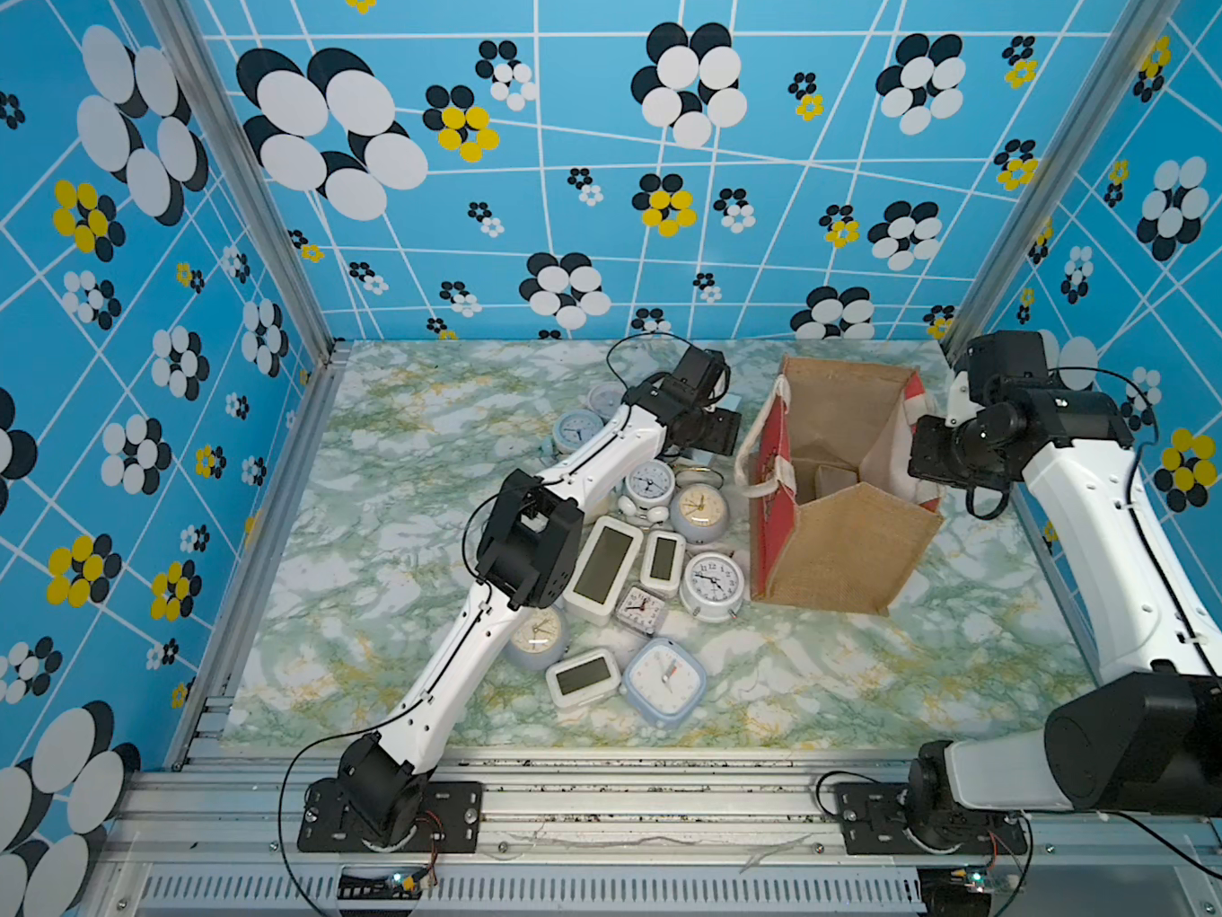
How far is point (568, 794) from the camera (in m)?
0.78
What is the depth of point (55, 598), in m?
0.67
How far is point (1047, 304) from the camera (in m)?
1.02
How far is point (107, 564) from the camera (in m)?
0.74
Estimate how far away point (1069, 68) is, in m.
0.88
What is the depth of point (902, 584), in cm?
83.6
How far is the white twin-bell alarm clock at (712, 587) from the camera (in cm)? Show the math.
Opposite edges: (704, 623), (719, 551)
Real span: about 9.6 cm
Span in the image = sqrt((719 - 704)^2 + (623 - 551)^2) = 74 px
Focal length: about 660 px
Distance = focal length * real span / span in the image = 660 * 9.6 / 74 = 85.6 cm
